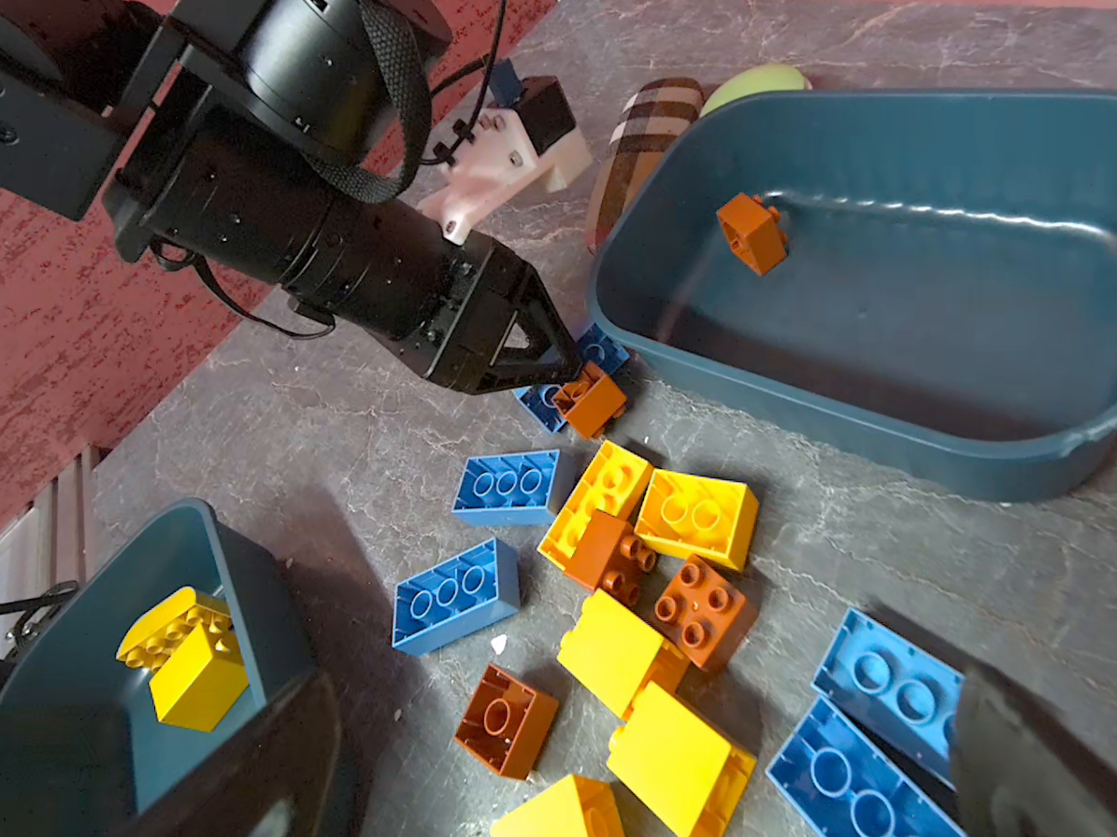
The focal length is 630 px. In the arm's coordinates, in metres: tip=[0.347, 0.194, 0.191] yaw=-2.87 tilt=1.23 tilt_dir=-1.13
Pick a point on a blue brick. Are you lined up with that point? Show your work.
Blue brick: at (885, 828)
Spot straight below the gripper: (838, 832)
Gap right in the picture ≈ 0.014 m
Gap up in the picture ≈ 0.000 m
Picture right, in the arm's axes = (cos(yaw), sin(yaw)) = (cos(-2.87), sin(-2.87)) = (-0.963, -0.268)
Picture up, in the arm's axes = (-sin(yaw), cos(yaw)) = (0.268, -0.963)
Move = gap right * picture right + gap up * picture up = 0.014 * (-0.963, -0.268) + 0.000 * (0.268, -0.963) = (-0.013, -0.004) m
Target = tip + move = (0.347, 0.194) + (-0.013, -0.004) = (0.334, 0.190) m
Distance to move = sqrt((-0.013)^2 + (-0.004)^2) = 0.014 m
Lined up (within 0.02 m)? 0.014 < 0.02, so yes
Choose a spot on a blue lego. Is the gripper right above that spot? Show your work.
Blue lego: at (880, 676)
Spot straight below the gripper: (838, 832)
Gap right in the picture ≈ 0.023 m
Gap up in the picture ≈ 0.044 m
Picture right, in the arm's axes = (cos(yaw), sin(yaw)) = (cos(-2.87), sin(-2.87)) = (-0.963, -0.268)
Picture up, in the arm's axes = (-sin(yaw), cos(yaw)) = (0.268, -0.963)
Move = gap right * picture right + gap up * picture up = 0.023 * (-0.963, -0.268) + 0.044 * (0.268, -0.963) = (-0.010, -0.049) m
Target = tip + move = (0.347, 0.194) + (-0.010, -0.049) = (0.337, 0.145) m
Distance to move = sqrt((-0.010)^2 + (-0.049)^2) = 0.050 m
Lined up (within 0.02 m)? 0.050 >= 0.02, so no
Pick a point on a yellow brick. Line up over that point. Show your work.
Yellow brick: at (680, 766)
Spot straight below the gripper: (838, 832)
Gap right in the picture ≈ -0.049 m
Gap up in the picture ≈ 0.019 m
Picture right, in the arm's axes = (cos(yaw), sin(yaw)) = (cos(-2.87), sin(-2.87)) = (-0.963, -0.268)
Picture up, in the arm's axes = (-sin(yaw), cos(yaw)) = (0.268, -0.963)
Move = gap right * picture right + gap up * picture up = -0.049 * (-0.963, -0.268) + 0.019 * (0.268, -0.963) = (0.052, -0.005) m
Target = tip + move = (0.347, 0.194) + (0.052, -0.005) = (0.399, 0.189) m
Distance to move = sqrt(0.052^2 + (-0.005)^2) = 0.052 m
Already lined up (within 0.02 m)? 0.052 >= 0.02, so no
